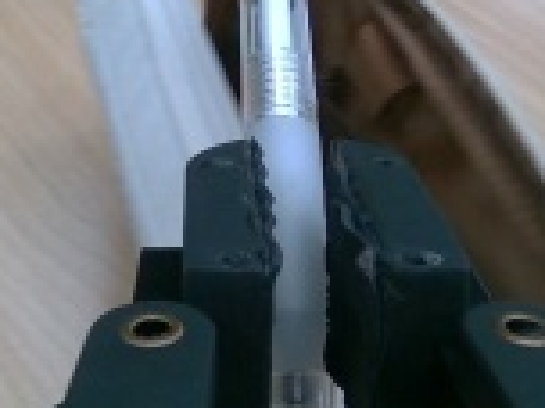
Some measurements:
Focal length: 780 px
How far away from the viewer does the spot at pixel 510,187 sit?
A. 100 mm
B. 190 mm
-> B.
Estimate depth: the spot at pixel 51,320.
A. 260 mm
B. 119 mm
C. 568 mm
-> A.
From where this photo was taken, how far away is the spot at pixel 285,105?
A. 48 mm
B. 223 mm
C. 22 mm
D. 103 mm
-> D.
Which object has the greater depth, the spot at pixel 485,370 or the spot at pixel 281,34?
A. the spot at pixel 485,370
B. the spot at pixel 281,34
-> B.
How far from the camera would you say the spot at pixel 227,223 is?
A. 82 mm
B. 13 mm
C. 45 mm
D. 24 mm
-> A.
